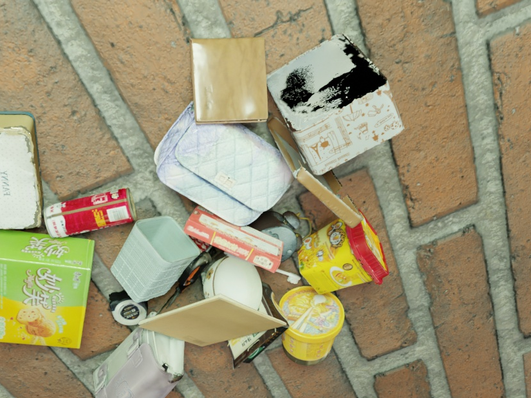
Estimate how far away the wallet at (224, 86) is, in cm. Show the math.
Edge pixels: (229, 38), (229, 123)
Real size parallel to the image plane ~ 11.5 cm
Size in the image = 123 - 38 = 85 px
Focal length ~ 590 px
Distance = focal length * real size / size in the image = 590 * 11.5 / 85 = 79.8 cm
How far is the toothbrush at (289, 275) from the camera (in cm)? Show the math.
Edge pixels: (225, 252), (297, 283)
Real size parallel to the image plane ~ 13.8 cm
Size in the image = sqrt((297 - 225)**2 + (283 - 252)**2) = 78 px
Distance = focal length * real size / size in the image = 590 * 13.8 / 78 = 104.4 cm
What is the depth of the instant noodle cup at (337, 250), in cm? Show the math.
Edge pixels: (297, 263), (386, 263)
Real size parallel to the image plane ~ 15.2 cm
Size in the image = 386 - 297 = 89 px
Distance = focal length * real size / size in the image = 590 * 15.2 / 89 = 100.8 cm
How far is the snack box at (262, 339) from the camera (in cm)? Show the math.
Edge pixels: (275, 298), (234, 367)
Real size parallel to the image plane ~ 14.4 cm
Size in the image = sqrt((275 - 234)**2 + (367 - 298)**2) = 80 px
Distance = focal length * real size / size in the image = 590 * 14.4 / 80 = 106.2 cm
